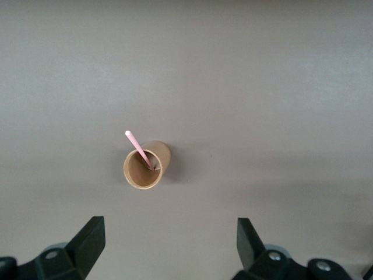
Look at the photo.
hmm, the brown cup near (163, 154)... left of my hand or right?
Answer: Left.
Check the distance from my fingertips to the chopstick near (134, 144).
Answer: Around 26.7 cm.
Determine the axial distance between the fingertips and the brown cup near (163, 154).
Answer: Around 35.0 cm.
